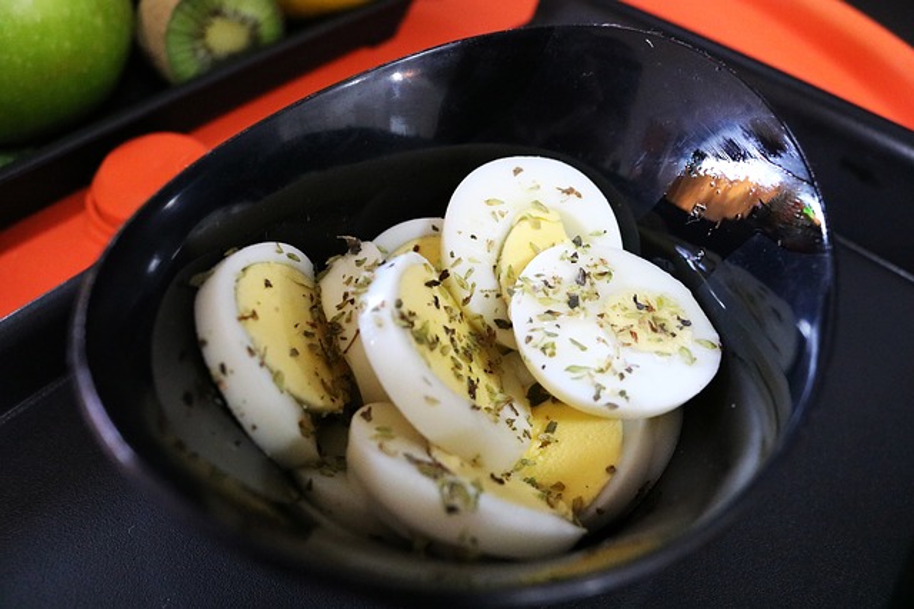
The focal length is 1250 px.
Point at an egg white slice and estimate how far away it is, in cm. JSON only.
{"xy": [450, 493], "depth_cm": 23.7}
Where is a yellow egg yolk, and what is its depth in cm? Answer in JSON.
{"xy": [450, 340], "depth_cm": 26.7}
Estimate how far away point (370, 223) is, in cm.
30.8
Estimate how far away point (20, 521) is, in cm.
29.2
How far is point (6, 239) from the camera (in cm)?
35.8
